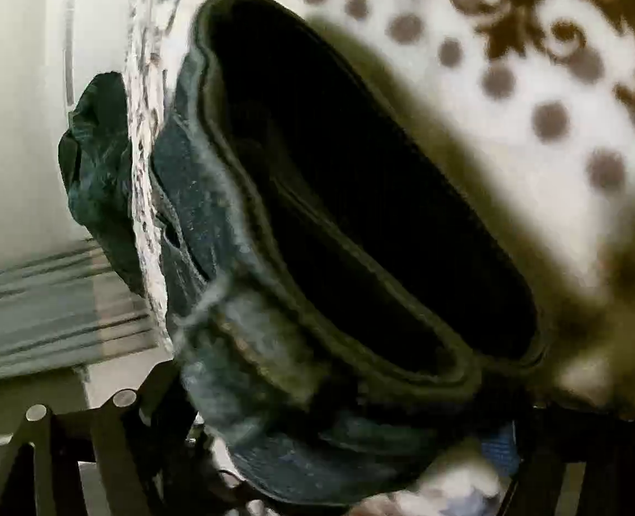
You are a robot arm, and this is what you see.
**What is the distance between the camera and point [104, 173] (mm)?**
About 1313mm.

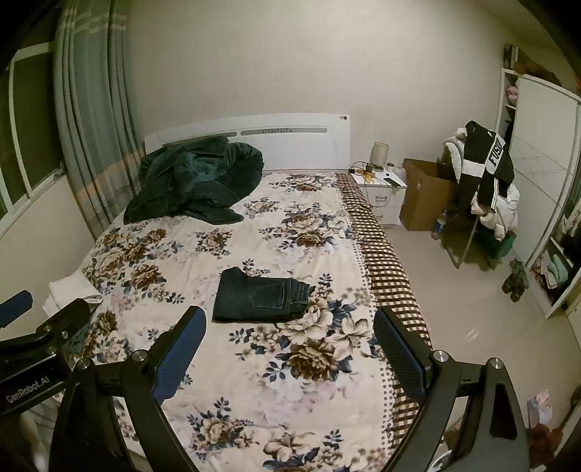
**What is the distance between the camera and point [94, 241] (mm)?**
About 1186mm.

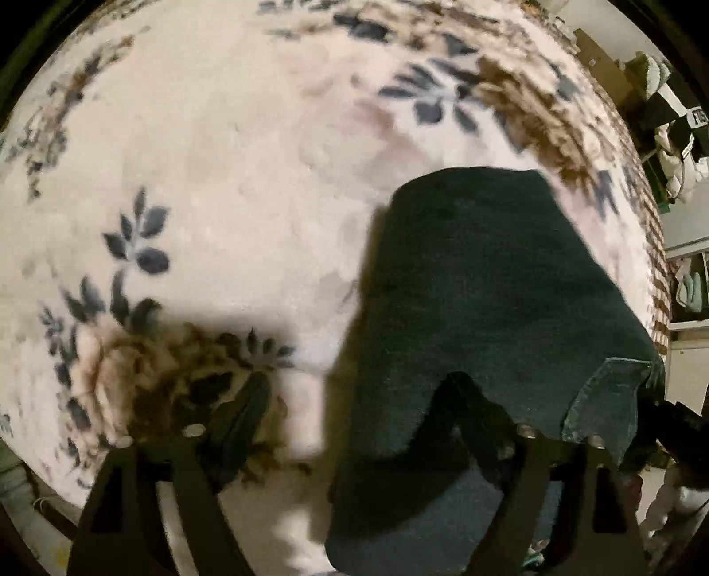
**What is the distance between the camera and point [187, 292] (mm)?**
About 107mm.

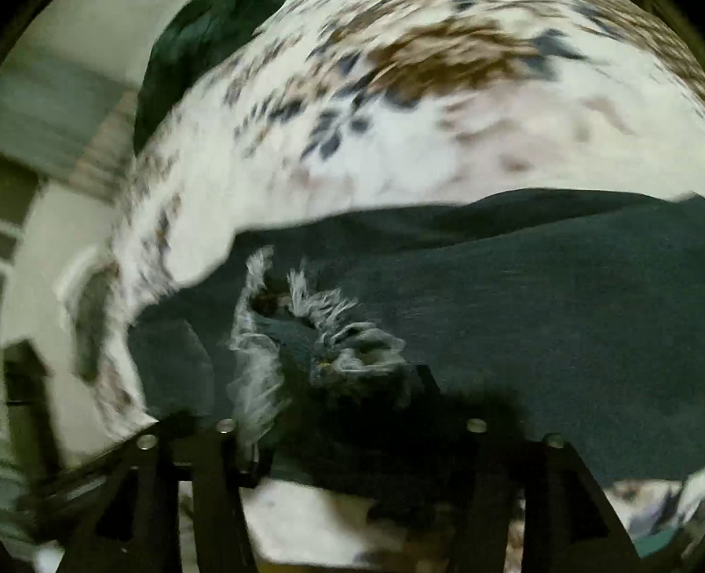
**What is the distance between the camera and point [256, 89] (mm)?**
About 387mm.

